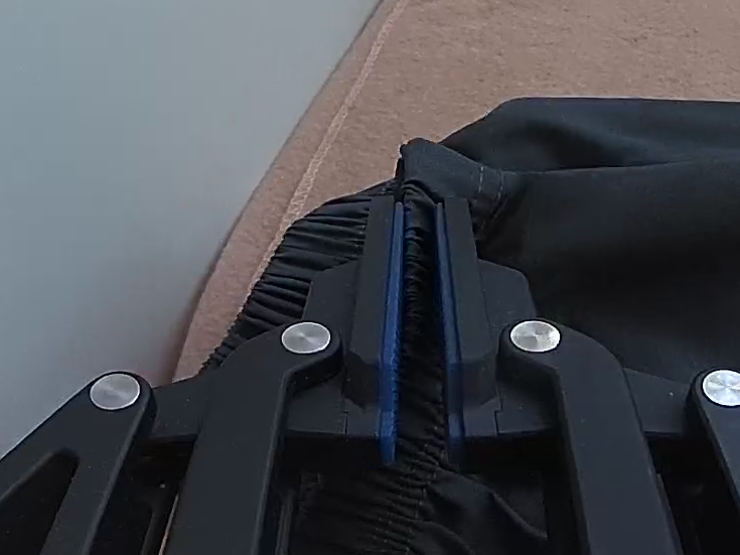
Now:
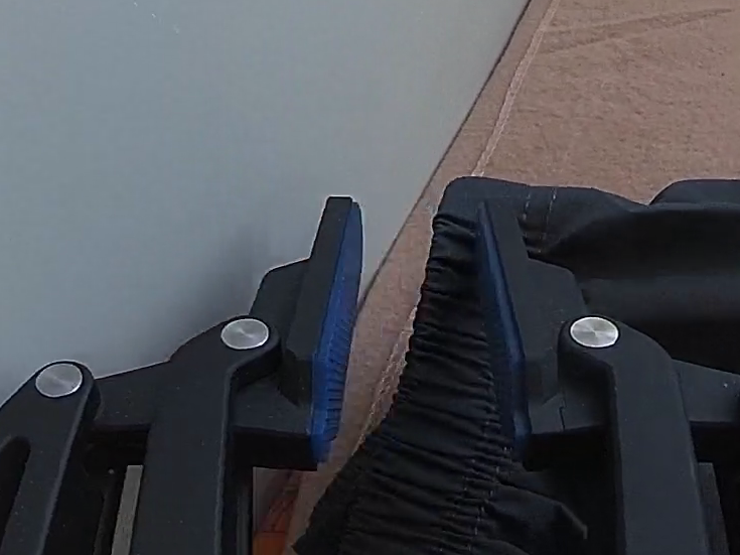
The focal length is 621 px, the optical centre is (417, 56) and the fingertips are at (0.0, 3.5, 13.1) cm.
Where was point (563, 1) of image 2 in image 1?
out of view
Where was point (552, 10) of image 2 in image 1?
out of view
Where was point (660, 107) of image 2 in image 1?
[522, 48]
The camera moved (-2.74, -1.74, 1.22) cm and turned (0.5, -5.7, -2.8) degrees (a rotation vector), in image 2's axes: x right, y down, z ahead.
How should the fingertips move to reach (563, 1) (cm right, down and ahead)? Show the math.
Match in image 1: out of view, so can't triangulate
Estimated depth ≈ 28.7 cm
Right of the camera ≈ 6.9 cm
Down from the camera ≈ -2.6 cm
Offset = (right, down, depth) − fingertips = (6.9, -2.6, 28.7) − (0.0, 3.5, 13.1) = (6.9, -6.1, 15.6) cm
Between the fingers? no
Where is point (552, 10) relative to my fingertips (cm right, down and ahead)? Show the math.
Match in image 1: out of view, so can't triangulate
Estimated depth ≈ 28.0 cm
Right of the camera = (x − centre x) × depth ÷ focal length = (552 − 417) × 28.0 ÷ 621 = 6.1 cm
Down from the camera = (y − centre y) × depth ÷ focal length = (10 − 56) × 28.0 ÷ 621 = -2.1 cm
Offset = (right, down, depth) − fingertips = (6.1, -2.1, 28.0) − (0.0, 3.5, 13.1) = (6.1, -5.6, 14.9) cm
Between the fingers? no
